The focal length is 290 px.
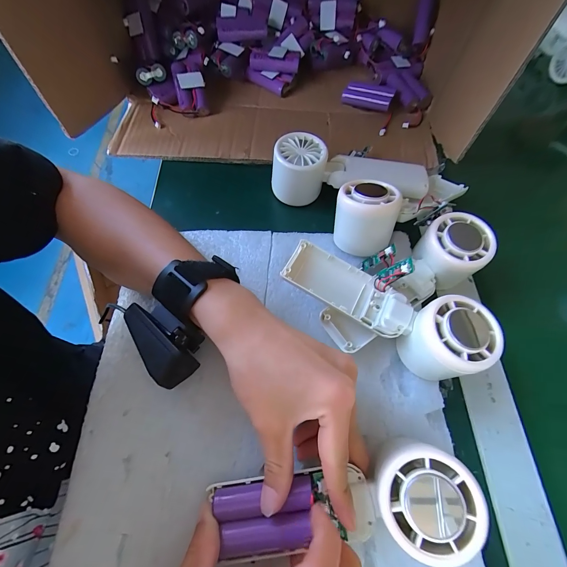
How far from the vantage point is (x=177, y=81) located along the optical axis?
14.60 inches

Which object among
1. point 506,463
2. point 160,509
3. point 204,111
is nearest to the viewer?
point 160,509

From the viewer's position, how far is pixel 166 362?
0.21 metres

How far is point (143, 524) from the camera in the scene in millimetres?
197

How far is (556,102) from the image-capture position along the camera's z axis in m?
0.46

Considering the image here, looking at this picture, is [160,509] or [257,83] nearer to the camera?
[160,509]

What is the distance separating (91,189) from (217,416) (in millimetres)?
223

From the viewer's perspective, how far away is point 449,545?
156 mm

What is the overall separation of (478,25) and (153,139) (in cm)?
38.3

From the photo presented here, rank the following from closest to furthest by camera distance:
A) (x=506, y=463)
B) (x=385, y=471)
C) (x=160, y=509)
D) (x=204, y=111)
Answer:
1. (x=385, y=471)
2. (x=160, y=509)
3. (x=506, y=463)
4. (x=204, y=111)

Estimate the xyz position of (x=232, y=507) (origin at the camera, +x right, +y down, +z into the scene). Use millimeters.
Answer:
(-33, 146, 191)

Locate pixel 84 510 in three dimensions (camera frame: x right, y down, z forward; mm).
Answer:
(-135, 154, 199)

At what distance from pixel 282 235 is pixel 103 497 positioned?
0.26 meters

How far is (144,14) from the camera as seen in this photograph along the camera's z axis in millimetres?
375

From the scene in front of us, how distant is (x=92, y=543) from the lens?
0.627 feet

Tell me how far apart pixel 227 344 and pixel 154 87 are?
374mm

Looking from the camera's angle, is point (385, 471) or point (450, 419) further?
point (450, 419)

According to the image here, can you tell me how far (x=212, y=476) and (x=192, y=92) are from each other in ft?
1.35

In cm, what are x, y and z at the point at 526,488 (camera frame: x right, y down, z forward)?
(18.0, 15.2, 21.8)

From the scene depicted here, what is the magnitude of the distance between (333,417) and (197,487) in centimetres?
11.6

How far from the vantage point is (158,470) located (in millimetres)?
210

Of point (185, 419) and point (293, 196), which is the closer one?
point (185, 419)

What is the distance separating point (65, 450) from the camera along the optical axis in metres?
0.23
